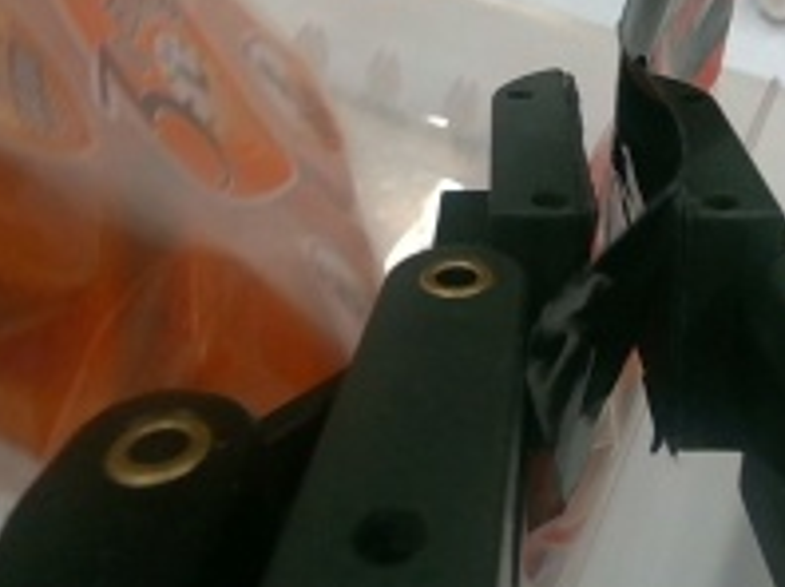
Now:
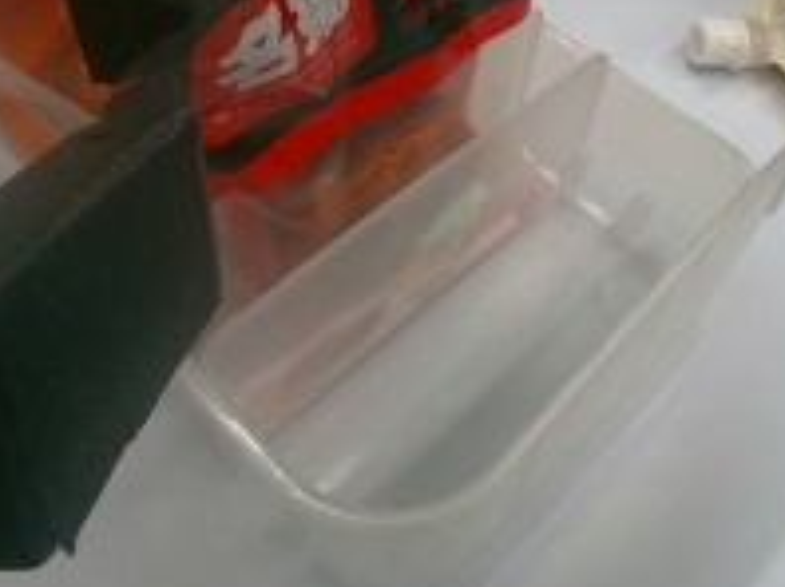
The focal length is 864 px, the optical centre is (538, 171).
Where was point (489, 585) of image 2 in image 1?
out of view
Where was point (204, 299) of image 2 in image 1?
on the gripper
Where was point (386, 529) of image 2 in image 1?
out of view
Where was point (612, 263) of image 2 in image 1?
out of view
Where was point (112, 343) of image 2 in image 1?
on the gripper
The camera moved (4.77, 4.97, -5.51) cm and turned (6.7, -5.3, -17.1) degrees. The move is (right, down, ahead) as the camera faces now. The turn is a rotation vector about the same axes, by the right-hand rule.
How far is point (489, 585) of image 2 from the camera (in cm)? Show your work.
Match in image 1: out of view, so can't triangulate
Estimated depth ≈ 20.2 cm
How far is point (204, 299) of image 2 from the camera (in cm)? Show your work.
Match in image 1: it moves with the camera, so can't triangulate
Estimated depth ≈ 9.2 cm
